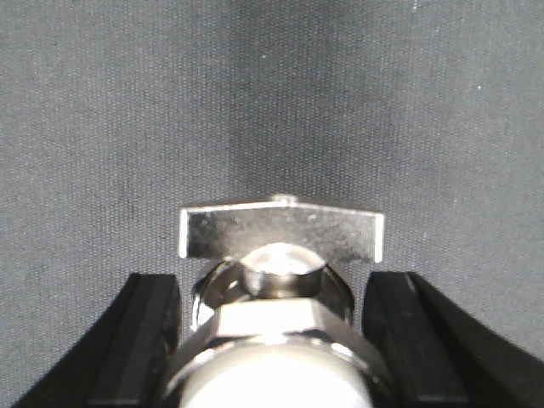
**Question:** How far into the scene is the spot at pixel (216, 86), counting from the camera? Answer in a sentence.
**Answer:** In this image, the depth of the spot at pixel (216, 86) is roughly 209 mm.

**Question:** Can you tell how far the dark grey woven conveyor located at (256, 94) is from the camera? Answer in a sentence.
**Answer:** By my estimate, the dark grey woven conveyor located at (256, 94) is 211 mm from the camera.

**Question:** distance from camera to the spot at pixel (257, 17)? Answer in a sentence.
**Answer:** The z-distance from the camera to the spot at pixel (257, 17) is 203 mm.

